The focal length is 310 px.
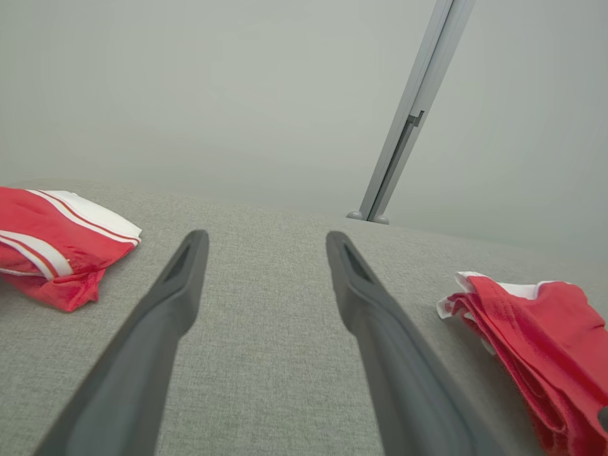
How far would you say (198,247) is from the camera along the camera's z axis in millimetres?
93

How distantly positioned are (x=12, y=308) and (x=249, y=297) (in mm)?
186

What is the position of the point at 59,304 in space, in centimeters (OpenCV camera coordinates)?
(-18.6, 5.9, 21.8)

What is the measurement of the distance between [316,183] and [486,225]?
18.21 inches

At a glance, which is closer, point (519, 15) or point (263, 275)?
point (263, 275)

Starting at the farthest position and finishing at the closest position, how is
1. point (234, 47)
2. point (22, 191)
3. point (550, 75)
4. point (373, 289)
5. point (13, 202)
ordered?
1. point (550, 75)
2. point (234, 47)
3. point (22, 191)
4. point (13, 202)
5. point (373, 289)

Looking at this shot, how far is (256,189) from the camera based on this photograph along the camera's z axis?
746 mm

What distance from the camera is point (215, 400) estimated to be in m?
0.199

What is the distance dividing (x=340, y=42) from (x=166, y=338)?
2.162 ft

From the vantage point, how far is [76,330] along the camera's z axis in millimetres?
213

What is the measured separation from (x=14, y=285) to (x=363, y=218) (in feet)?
2.298

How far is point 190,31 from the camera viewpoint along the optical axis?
56.3cm

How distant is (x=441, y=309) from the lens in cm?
31.4

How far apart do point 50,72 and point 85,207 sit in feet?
1.678

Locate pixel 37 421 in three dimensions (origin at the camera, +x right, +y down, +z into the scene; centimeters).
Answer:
(-15.5, 11.4, 16.2)

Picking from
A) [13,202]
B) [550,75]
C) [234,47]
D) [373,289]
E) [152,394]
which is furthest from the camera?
[550,75]

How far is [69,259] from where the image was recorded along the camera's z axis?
0.744ft

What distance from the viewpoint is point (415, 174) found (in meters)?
0.754

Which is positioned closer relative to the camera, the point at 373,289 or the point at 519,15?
the point at 373,289

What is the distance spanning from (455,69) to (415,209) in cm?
32.5

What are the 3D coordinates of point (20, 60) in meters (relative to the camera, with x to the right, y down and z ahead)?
(-0.586, -0.349, 0.559)

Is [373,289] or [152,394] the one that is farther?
[373,289]

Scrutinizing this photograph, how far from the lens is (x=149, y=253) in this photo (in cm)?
29.8
